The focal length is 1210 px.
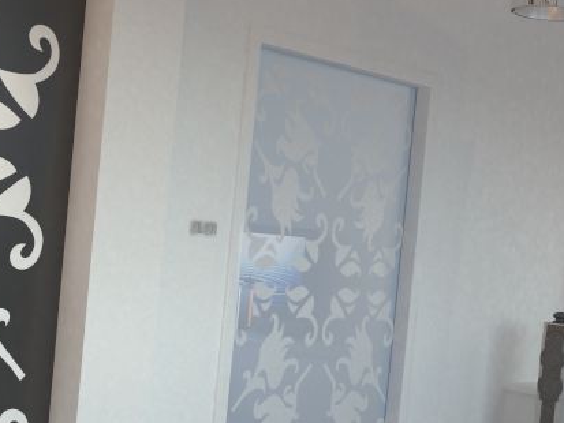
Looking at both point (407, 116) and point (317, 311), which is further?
point (407, 116)

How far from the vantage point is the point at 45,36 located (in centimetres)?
534

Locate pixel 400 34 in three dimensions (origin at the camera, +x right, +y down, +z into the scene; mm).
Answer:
(693, -1025, 7073)

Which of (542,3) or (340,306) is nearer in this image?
(542,3)

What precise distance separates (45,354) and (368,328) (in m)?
2.33

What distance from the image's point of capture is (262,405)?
21.5 ft

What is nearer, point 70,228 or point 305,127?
point 70,228

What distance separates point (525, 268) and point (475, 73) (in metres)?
1.44

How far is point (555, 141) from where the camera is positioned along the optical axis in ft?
27.4

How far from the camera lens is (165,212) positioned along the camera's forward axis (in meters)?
5.61

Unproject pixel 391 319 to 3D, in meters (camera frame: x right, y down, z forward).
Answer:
(0.66, 0.66, 7.30)

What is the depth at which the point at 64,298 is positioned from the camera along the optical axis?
17.8 feet

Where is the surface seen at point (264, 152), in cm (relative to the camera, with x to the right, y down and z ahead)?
(-9, -31, 645)

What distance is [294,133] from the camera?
21.7 ft

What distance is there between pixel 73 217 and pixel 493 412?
371 cm

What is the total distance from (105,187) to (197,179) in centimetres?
73

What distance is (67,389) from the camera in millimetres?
5369

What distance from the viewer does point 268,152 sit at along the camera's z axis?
6.48m

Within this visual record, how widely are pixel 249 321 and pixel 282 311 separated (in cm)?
24

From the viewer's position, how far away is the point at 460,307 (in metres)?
7.66

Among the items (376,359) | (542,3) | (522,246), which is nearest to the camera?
(542,3)

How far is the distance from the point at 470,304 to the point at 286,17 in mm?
2415

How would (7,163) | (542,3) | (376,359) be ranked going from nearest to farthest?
(7,163)
(542,3)
(376,359)
